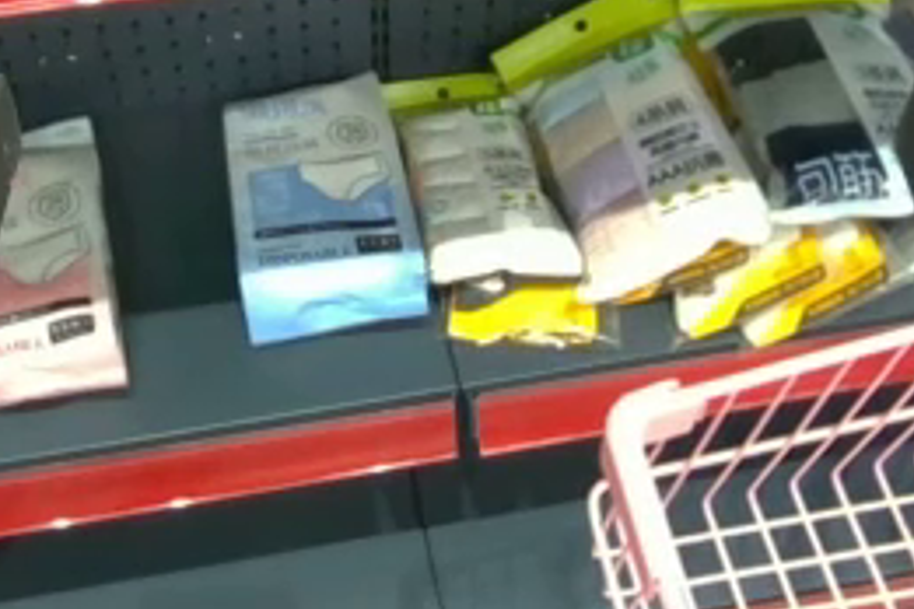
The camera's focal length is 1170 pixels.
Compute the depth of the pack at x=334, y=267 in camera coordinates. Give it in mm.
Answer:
approx. 726 millimetres
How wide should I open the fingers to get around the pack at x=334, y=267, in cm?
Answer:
approx. 11.4 centimetres
